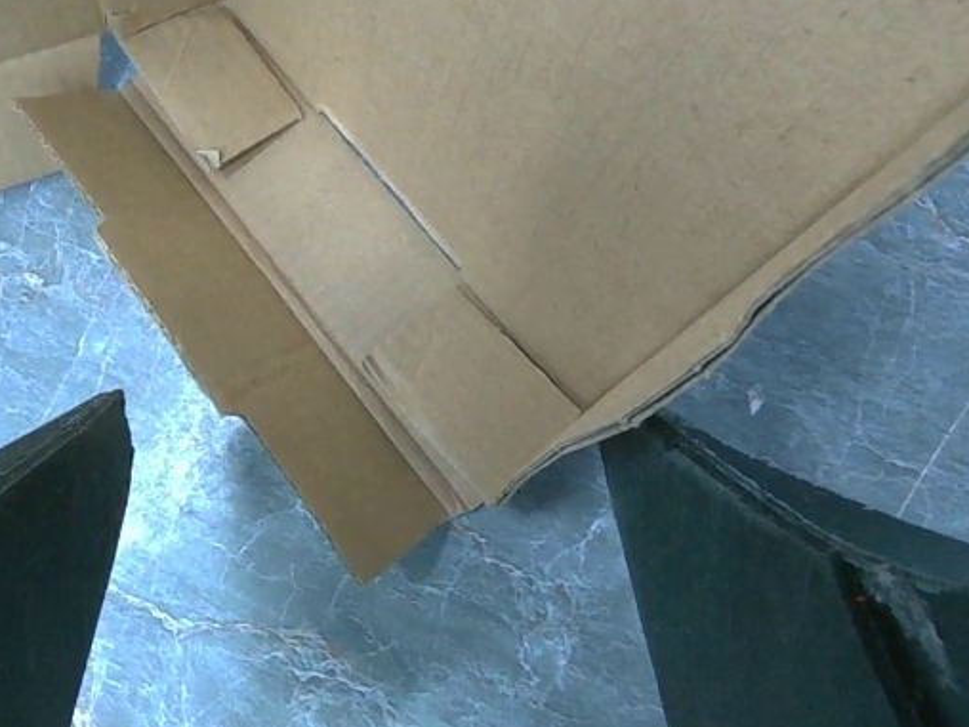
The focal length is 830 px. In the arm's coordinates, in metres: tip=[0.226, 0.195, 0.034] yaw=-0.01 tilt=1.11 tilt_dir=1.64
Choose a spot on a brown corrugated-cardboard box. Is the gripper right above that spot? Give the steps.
Brown corrugated-cardboard box: at (542, 92)
Spot straight below the gripper: (372, 413)
Error right in the picture ≈ 0.032 m
Error up in the picture ≈ 0.039 m
Picture right, in the arm's axes = (cos(yaw), sin(yaw)) = (cos(-0.01), sin(-0.01)) = (1.000, -0.010)
Picture up, in the arm's axes = (-sin(yaw), cos(yaw)) = (0.010, 1.000)
Move = error right × picture right + error up × picture up = 0.032 × (1.000, -0.010) + 0.039 × (0.010, 1.000) = (0.032, 0.039) m
Target = tip + move = (0.226, 0.195) + (0.032, 0.039) = (0.258, 0.234) m
Length of the move = √(0.032² + 0.039²) = 0.050 m
Lined up (within 0.02 m)? 0.050 ≥ 0.02, so no
